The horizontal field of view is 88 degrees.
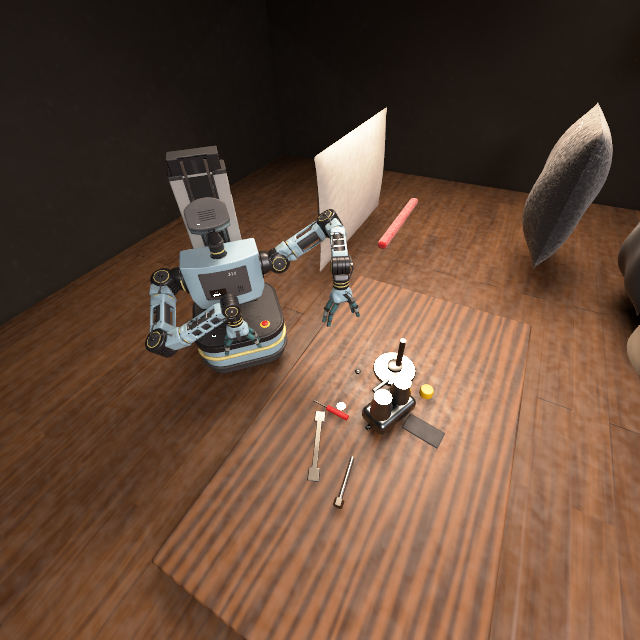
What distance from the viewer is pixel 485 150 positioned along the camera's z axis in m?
2.93

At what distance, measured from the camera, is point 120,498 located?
1290 millimetres

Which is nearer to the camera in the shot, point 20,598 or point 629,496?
point 20,598

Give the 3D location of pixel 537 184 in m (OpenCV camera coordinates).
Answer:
(1.224, -0.763, 1.856)

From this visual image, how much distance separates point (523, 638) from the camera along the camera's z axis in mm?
974

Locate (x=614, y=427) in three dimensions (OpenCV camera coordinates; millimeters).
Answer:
(1263, 461, 1415)

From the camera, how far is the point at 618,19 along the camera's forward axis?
83.64 inches

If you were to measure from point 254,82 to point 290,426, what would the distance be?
10.914ft

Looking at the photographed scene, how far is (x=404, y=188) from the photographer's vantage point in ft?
10.34

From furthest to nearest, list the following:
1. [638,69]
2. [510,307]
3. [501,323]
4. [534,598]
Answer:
[638,69], [510,307], [501,323], [534,598]

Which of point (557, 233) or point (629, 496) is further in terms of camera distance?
point (557, 233)

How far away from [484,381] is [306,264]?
4.481 feet

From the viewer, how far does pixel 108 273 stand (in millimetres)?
2357

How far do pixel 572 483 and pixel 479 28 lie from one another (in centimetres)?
304.9

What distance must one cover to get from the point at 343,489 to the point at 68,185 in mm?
2414

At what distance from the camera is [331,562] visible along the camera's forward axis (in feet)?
3.48

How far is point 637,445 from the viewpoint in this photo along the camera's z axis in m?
1.36

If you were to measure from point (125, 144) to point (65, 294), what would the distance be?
1124 mm

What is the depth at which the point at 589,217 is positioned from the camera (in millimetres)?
2644

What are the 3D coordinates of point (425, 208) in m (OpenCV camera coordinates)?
(0.913, -0.965, 2.855)

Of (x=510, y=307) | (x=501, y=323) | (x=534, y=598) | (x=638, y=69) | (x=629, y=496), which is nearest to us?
(x=534, y=598)

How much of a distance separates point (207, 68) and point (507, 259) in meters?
2.79

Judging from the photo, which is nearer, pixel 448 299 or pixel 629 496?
pixel 629 496
